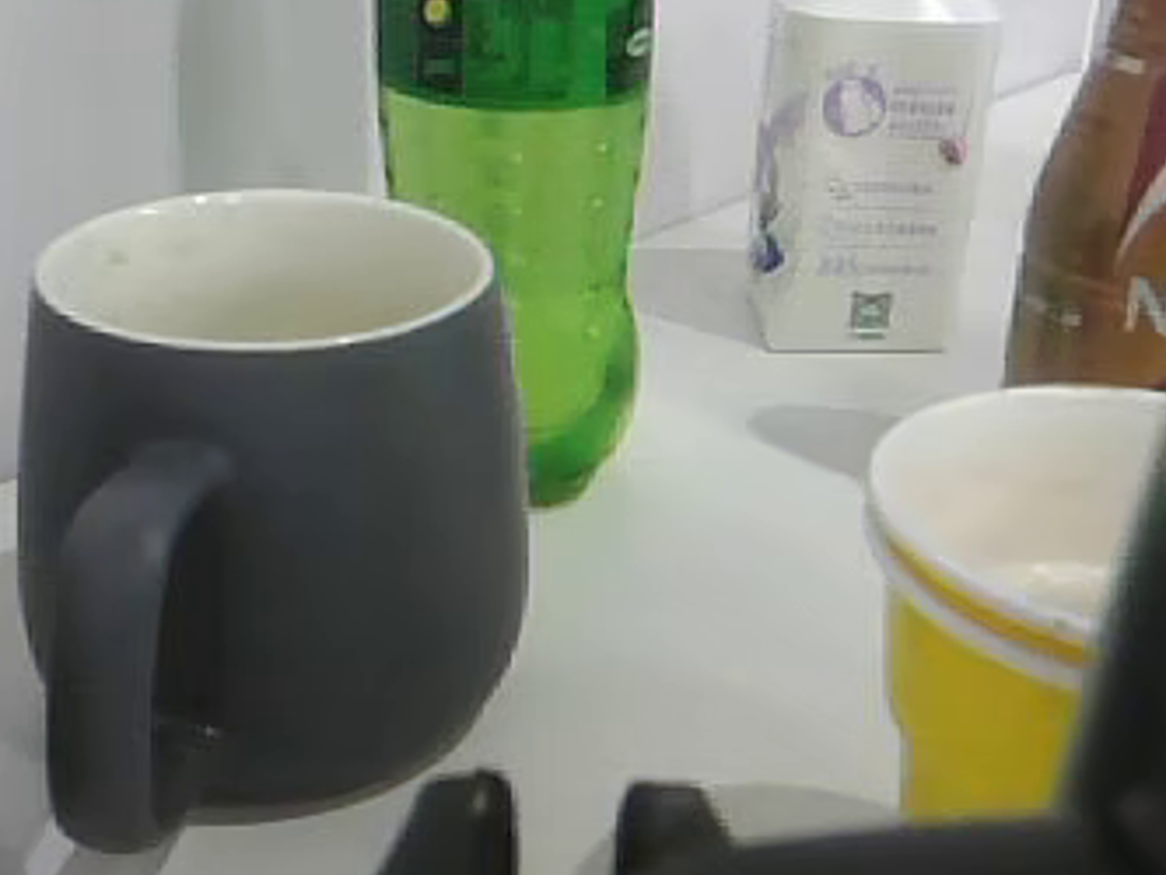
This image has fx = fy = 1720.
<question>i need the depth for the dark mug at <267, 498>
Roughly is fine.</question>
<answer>0.26 m</answer>
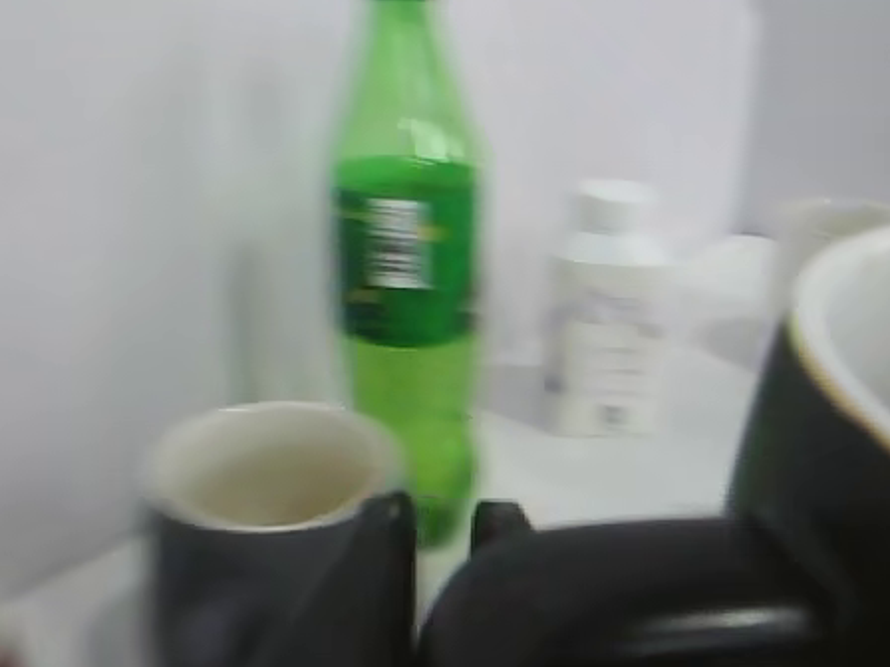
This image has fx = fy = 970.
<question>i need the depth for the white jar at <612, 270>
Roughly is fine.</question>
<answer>0.46 m</answer>
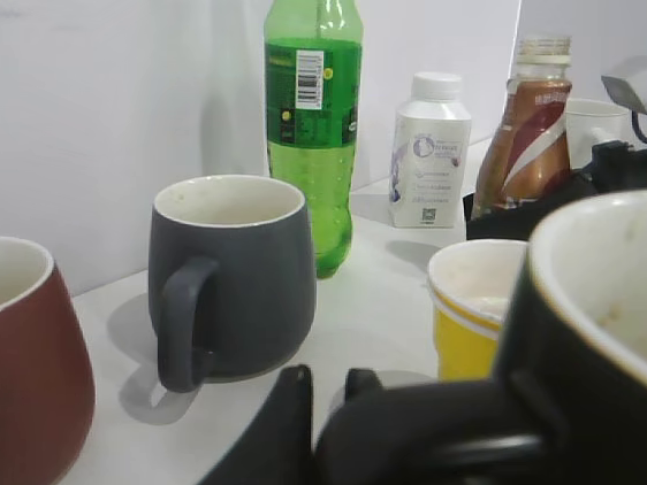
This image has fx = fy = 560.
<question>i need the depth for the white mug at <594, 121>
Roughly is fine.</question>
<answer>0.49 m</answer>
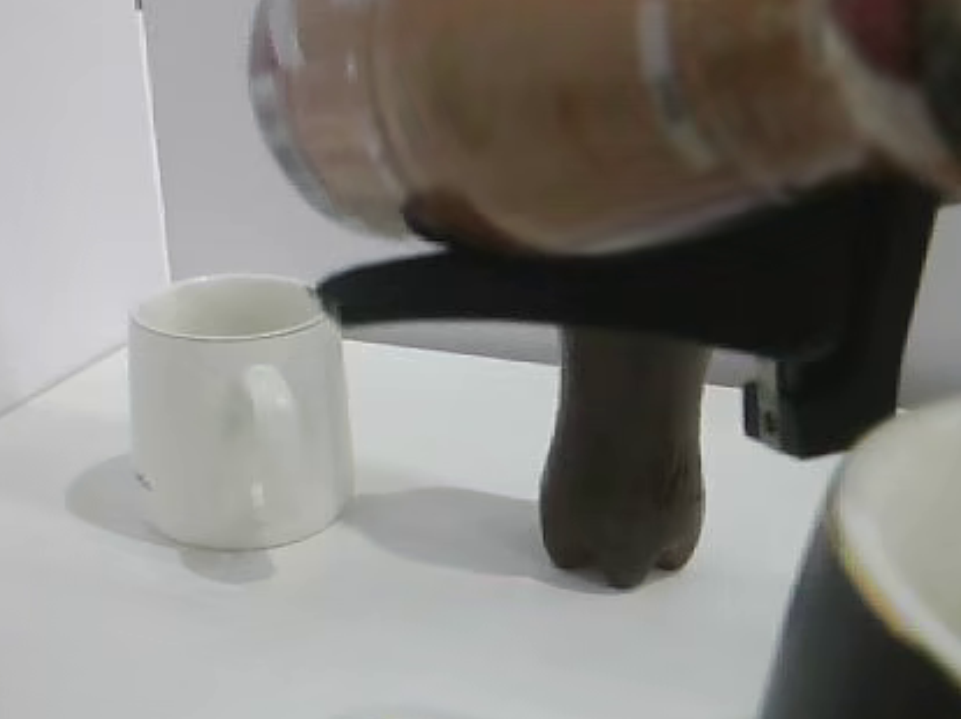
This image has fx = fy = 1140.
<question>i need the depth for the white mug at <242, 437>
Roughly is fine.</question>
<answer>0.42 m</answer>
